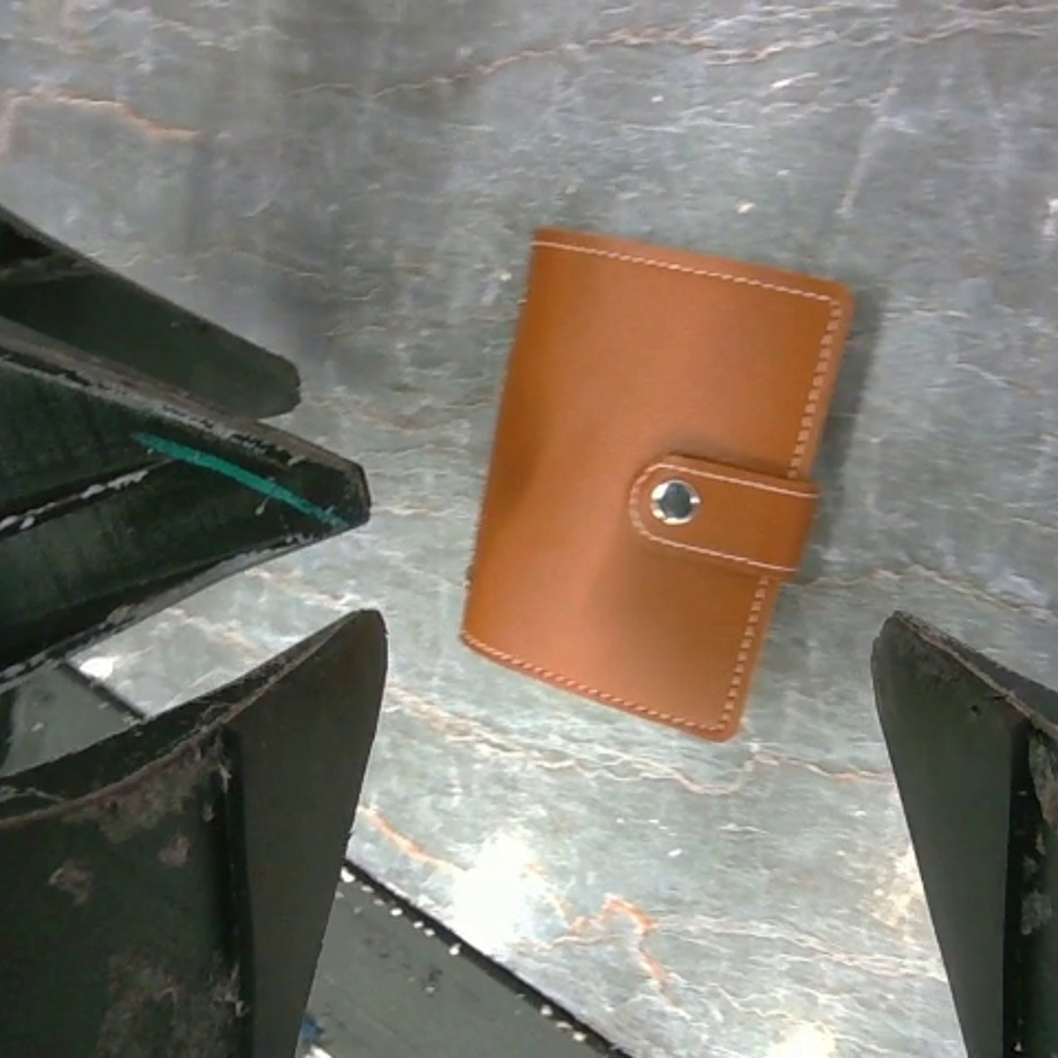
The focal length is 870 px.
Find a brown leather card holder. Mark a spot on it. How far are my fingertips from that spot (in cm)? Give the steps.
Where the fingertips would meet: pixel (625, 634), depth: about 14.9 cm
Brown leather card holder: pixel (668, 386), depth: about 19.2 cm
Forward = object depth - fingertip depth = 19.2 - 14.9 = 4.3 cm
Right of the fingertips: about 0.9 cm
Down from the fingertips: about -5.0 cm
Straight-line distance = sqrt(forward^2 + right^2 + down^2) = sqrt(4.3^2 + 0.9^2 + (-5.0)^2) = 6.7 cm
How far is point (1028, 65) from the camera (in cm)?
17.6
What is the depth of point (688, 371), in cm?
19.0
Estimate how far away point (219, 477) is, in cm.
15.1
